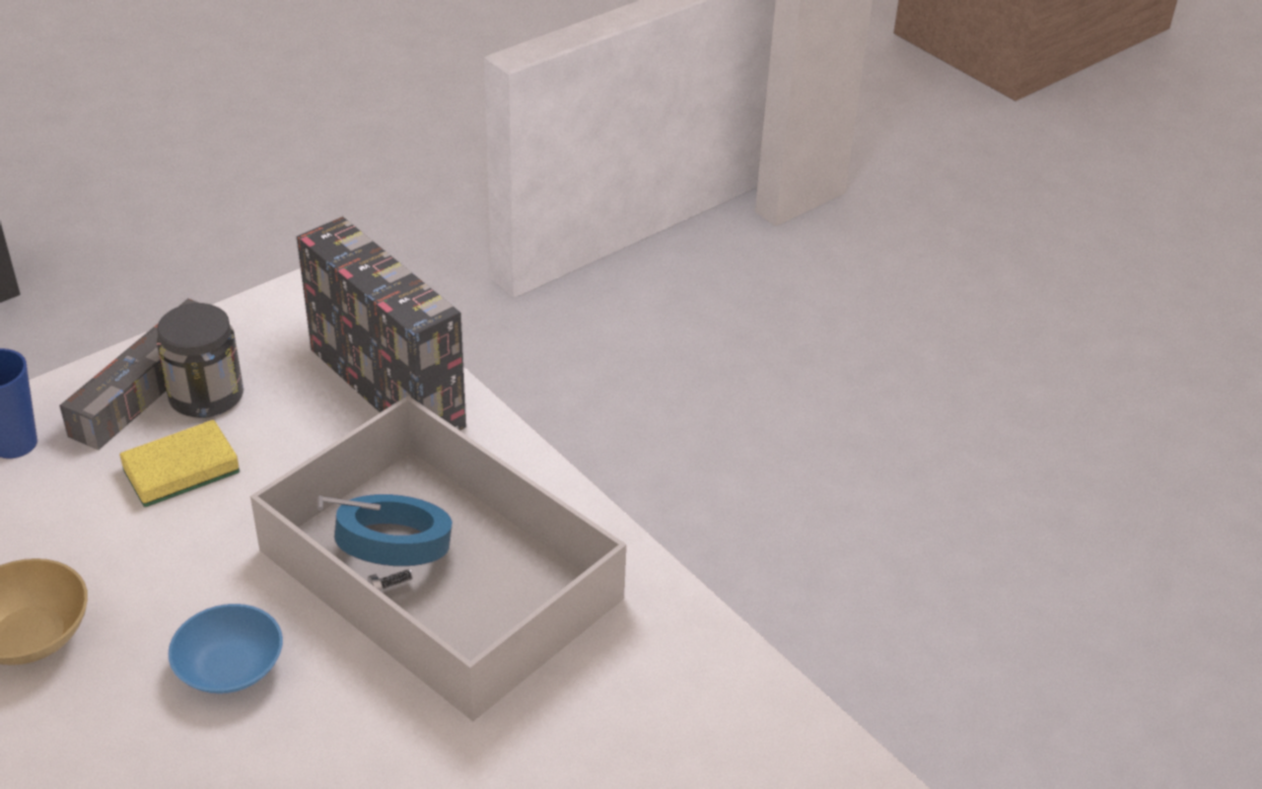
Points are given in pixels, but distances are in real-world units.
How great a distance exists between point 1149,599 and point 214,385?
141.1cm

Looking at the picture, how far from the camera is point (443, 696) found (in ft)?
4.799

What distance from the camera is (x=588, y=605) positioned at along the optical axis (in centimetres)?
150.8

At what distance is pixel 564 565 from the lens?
1585mm

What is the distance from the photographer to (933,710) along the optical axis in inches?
87.44

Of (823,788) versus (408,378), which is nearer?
(823,788)

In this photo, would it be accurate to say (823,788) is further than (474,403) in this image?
No

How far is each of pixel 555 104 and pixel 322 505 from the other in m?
1.217

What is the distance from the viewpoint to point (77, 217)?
3.016 m

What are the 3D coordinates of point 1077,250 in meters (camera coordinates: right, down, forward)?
(0.831, -0.269, 3.037)

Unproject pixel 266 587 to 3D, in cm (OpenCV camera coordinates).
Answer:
(-34.8, 18.4, 155.6)

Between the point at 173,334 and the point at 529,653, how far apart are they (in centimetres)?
52.4

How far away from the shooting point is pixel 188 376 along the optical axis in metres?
1.685

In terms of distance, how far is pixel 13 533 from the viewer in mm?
1599

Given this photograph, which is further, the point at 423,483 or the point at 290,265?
the point at 290,265

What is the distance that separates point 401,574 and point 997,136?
2.138 metres

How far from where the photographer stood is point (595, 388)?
2.701 metres
